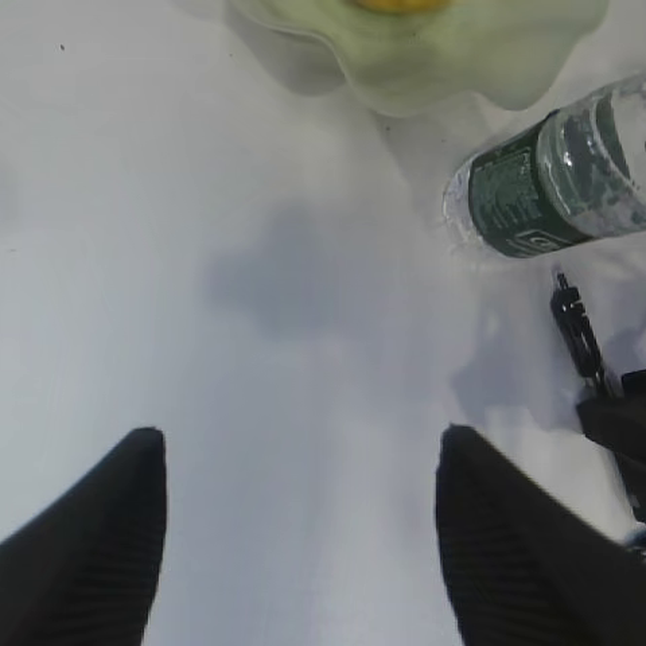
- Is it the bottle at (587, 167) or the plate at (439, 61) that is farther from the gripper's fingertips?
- The plate.
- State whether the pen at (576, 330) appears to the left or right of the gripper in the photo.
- Right.
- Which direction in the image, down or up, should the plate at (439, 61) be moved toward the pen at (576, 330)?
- Down.
